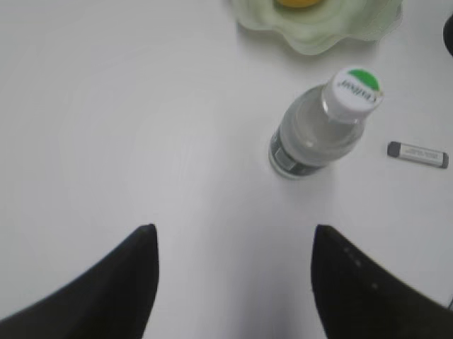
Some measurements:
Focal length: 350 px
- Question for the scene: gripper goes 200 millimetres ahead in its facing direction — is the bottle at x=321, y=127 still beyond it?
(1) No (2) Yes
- (1)
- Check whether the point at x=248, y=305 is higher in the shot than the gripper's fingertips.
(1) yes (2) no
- (2)
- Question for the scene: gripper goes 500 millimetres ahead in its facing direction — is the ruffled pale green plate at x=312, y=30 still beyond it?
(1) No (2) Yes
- (1)
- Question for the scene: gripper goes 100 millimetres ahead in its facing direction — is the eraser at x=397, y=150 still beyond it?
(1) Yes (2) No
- (1)
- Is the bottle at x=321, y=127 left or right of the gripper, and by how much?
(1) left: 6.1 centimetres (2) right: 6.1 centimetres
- (2)
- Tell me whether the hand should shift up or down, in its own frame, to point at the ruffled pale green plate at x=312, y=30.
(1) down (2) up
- (2)
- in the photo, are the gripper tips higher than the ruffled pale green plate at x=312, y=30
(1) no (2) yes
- (1)
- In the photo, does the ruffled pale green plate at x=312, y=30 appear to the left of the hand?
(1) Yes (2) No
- (2)
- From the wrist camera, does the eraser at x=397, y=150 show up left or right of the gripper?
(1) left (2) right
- (2)
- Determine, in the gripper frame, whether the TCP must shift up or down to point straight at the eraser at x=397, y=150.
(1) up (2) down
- (2)
